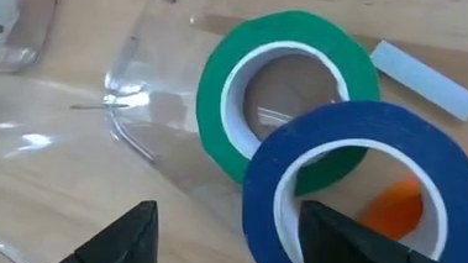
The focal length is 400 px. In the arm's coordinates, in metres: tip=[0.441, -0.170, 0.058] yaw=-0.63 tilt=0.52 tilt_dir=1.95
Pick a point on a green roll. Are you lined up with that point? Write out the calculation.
Green roll: at (284, 110)
Going straight down, the gripper lands at: (245, 208)
Gap right in the picture ≈ -0.002 m
Gap up in the picture ≈ 0.028 m
Picture right, in the arm's axes = (cos(yaw), sin(yaw)) = (cos(-0.63), sin(-0.63)) = (0.808, -0.589)
Picture up, in the arm's axes = (-sin(yaw), cos(yaw)) = (0.589, 0.808)
Move = gap right * picture right + gap up * picture up = -0.002 * (0.808, -0.589) + 0.028 * (0.589, 0.808) = (0.015, 0.024) m
Goal = tip + move = (0.441, -0.170) + (0.015, 0.024) = (0.456, -0.146) m
Length of the move = sqrt(0.015^2 + 0.024^2) = 0.028 m
Lined up (within 0.02 m)? 0.028 >= 0.02, so no
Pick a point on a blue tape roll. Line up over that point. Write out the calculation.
Blue tape roll: at (364, 203)
Going straight down, the gripper lands at: (245, 208)
Gap right in the picture ≈ 0.030 m
Gap up in the picture ≈ -0.007 m
Picture right, in the arm's axes = (cos(yaw), sin(yaw)) = (cos(-0.63), sin(-0.63)) = (0.808, -0.589)
Picture up, in the arm's axes = (-sin(yaw), cos(yaw)) = (0.589, 0.808)
Move = gap right * picture right + gap up * picture up = 0.030 * (0.808, -0.589) + (-0.007) * (0.589, 0.808) = (0.020, -0.023) m
Goal = tip + move = (0.441, -0.170) + (0.020, -0.023) = (0.461, -0.193) m
Length of the move = sqrt(0.020^2 + (-0.023)^2) = 0.030 m
Lined up to begin with (within 0.02 m)? 0.030 >= 0.02, so no
